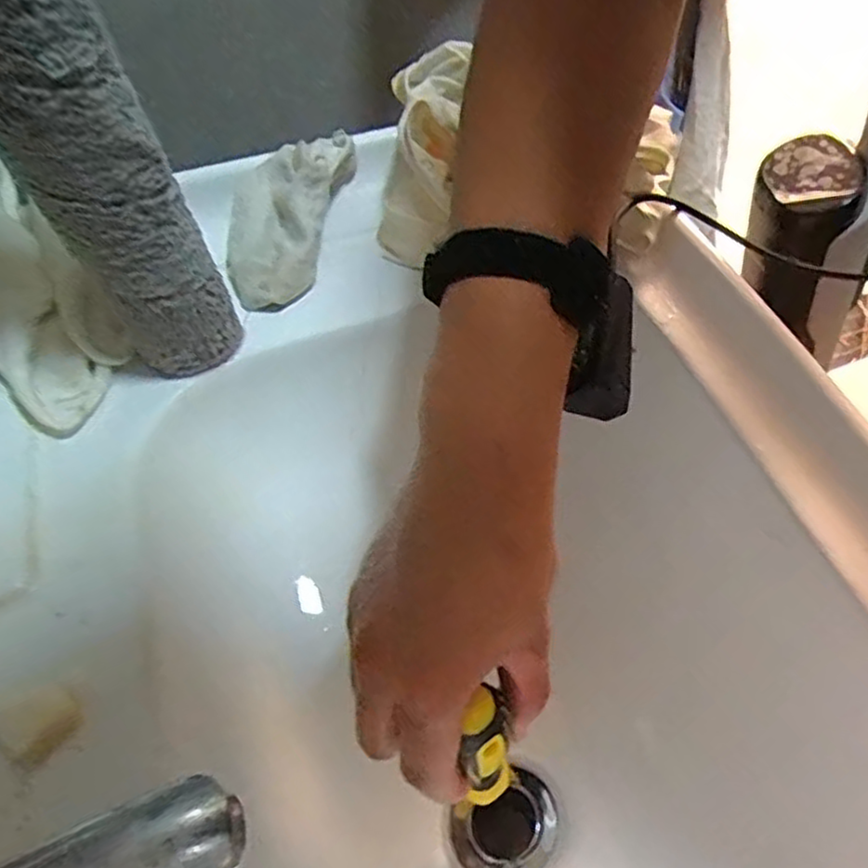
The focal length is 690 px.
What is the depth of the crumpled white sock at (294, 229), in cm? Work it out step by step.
Edge pixels: (339, 130), (270, 312)
True size ≈ 12.2 cm
Size in the image = √((339 − 270)² + (312 − 130)²) = 195 px
Depth = focal length × true size ÷ size in the image = 690 × 12.2 ÷ 195 = 43.2 cm
